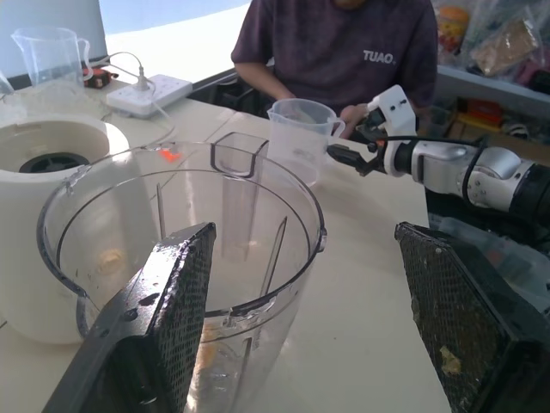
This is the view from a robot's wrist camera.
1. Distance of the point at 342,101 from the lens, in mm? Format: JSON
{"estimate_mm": 946}
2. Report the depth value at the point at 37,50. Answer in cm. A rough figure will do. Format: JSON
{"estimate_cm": 57}
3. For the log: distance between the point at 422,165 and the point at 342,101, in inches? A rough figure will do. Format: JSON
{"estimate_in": 23}
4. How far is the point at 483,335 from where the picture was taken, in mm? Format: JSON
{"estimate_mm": 62}
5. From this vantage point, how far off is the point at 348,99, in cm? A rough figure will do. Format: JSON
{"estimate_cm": 94}
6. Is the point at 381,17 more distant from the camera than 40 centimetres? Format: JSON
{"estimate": true}
